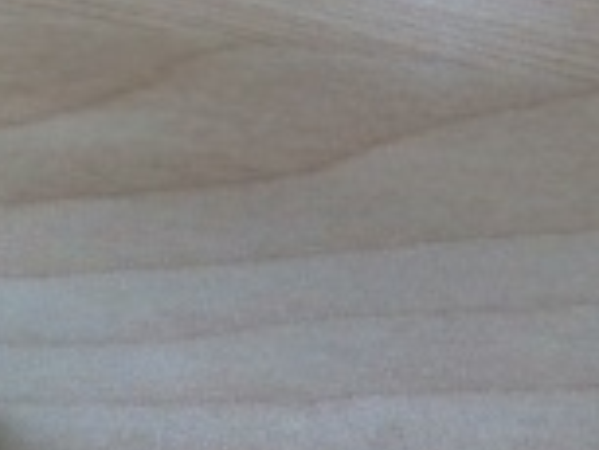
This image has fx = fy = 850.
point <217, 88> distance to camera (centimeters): 12.3
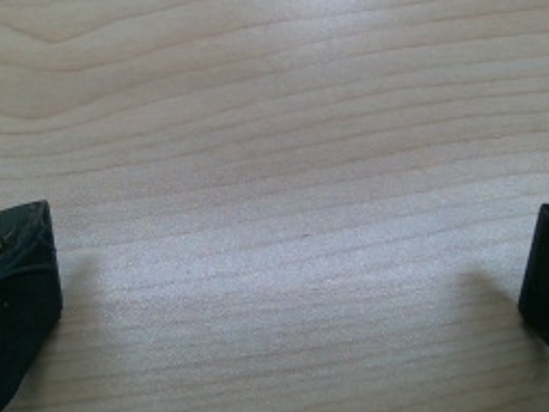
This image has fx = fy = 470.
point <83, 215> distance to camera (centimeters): 10.2
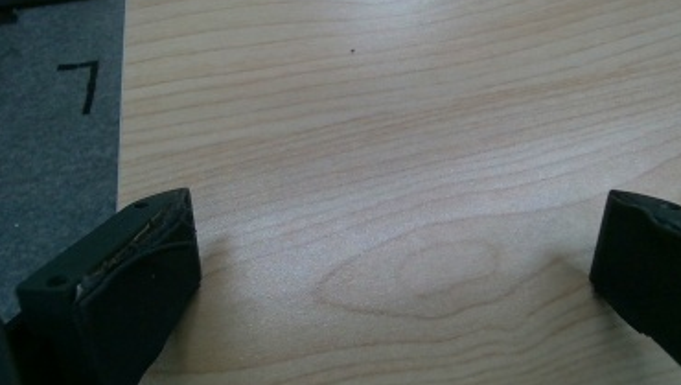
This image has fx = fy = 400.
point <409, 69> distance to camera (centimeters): 12.2
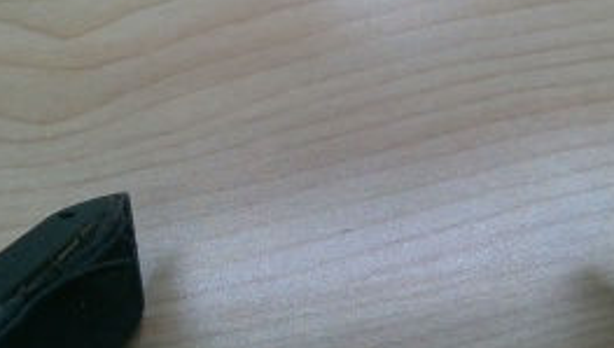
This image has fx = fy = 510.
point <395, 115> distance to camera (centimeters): 11.3
